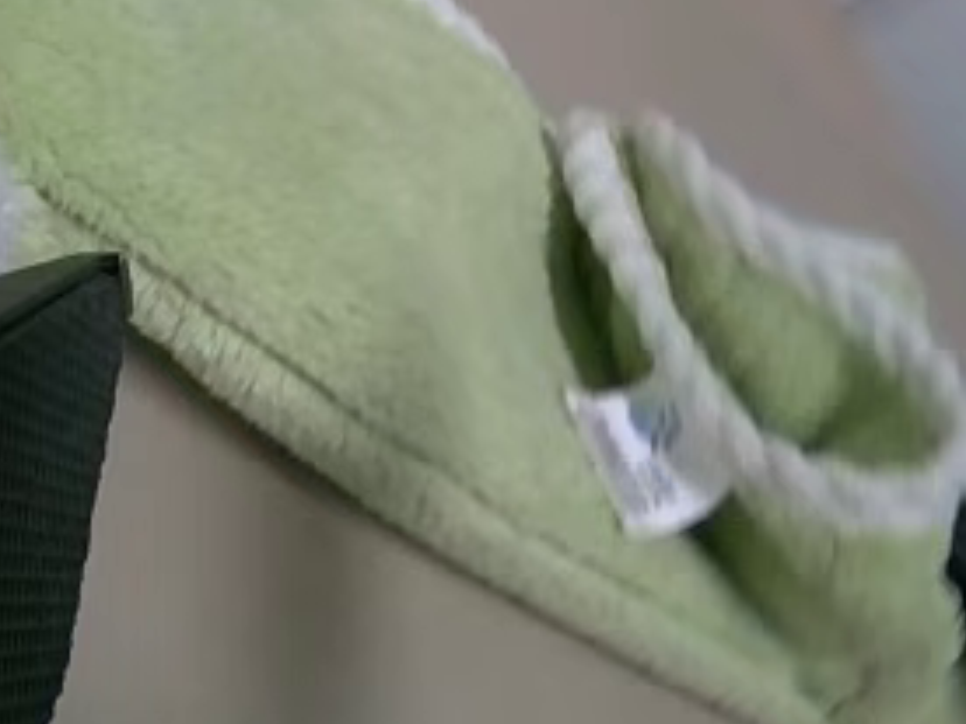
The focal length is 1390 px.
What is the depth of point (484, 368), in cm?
22.3
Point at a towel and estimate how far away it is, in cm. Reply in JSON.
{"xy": [120, 22], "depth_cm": 18.7}
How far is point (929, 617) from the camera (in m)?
0.256
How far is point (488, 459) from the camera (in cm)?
21.1
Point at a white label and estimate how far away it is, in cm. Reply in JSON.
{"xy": [656, 480], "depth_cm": 24.3}
